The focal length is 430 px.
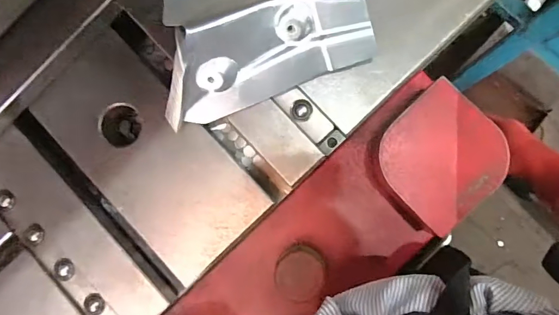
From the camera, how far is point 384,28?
0.448m

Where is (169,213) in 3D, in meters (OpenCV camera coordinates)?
(-0.115, 0.059, 0.457)

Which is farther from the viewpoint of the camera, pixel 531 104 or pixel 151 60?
pixel 531 104

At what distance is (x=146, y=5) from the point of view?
483 mm

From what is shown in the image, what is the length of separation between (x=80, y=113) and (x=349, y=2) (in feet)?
0.985

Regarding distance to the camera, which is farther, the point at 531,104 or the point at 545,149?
the point at 531,104

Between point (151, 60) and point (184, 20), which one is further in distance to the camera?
point (151, 60)

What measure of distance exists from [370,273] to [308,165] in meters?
0.171

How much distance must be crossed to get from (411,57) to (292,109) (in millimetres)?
138

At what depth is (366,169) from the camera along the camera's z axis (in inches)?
20.43

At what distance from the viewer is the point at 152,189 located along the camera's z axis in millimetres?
461

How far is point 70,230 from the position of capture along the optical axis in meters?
0.467

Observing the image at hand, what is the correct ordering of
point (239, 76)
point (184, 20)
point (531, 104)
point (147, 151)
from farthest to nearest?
point (531, 104) > point (147, 151) > point (239, 76) > point (184, 20)

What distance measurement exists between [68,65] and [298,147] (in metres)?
0.262

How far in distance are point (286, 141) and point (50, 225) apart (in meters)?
0.271

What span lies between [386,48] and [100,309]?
41.2 centimetres

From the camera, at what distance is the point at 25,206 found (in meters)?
0.488

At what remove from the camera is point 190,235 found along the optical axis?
45.4 centimetres

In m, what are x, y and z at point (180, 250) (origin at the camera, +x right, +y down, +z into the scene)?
(-0.102, 0.097, 0.454)

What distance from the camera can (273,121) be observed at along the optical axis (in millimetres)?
448

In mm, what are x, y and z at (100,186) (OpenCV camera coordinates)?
(-190, 30, 468)

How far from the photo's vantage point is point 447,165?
1.406 ft

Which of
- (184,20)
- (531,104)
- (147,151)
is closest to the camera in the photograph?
(184,20)
